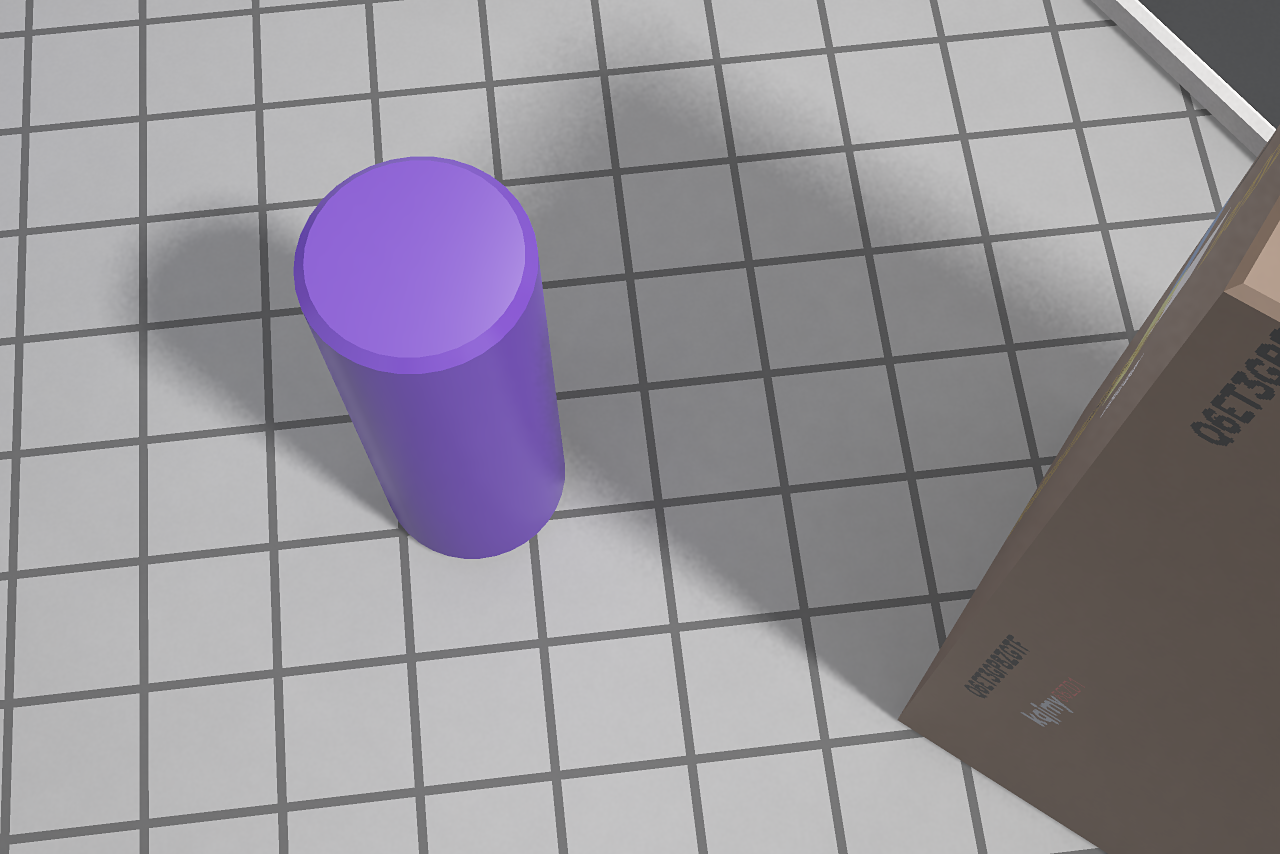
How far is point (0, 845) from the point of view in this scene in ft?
0.792

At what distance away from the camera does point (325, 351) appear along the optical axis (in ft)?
0.635

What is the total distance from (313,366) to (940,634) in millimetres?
113

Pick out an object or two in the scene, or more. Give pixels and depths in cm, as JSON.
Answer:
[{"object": "cylinder", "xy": [439, 348], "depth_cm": 18.7}]

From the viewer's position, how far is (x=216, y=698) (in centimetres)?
25.0

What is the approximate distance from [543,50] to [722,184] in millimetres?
43

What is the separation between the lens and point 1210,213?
281 millimetres

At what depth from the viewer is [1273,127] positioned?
10.97 inches

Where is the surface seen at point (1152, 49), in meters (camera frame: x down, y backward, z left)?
(-0.069, -0.290, -0.093)

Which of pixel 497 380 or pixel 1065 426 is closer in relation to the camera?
pixel 497 380

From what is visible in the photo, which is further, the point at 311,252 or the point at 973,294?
the point at 973,294

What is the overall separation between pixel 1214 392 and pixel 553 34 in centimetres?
19.8

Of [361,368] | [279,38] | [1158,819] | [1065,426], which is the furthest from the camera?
[279,38]

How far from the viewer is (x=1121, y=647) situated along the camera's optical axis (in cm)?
17.1

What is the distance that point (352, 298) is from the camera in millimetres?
189

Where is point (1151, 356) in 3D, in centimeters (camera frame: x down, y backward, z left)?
(-0.7, -15.3, -4.9)

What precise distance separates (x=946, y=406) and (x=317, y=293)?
12.0cm

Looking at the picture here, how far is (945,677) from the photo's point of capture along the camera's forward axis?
0.708 feet
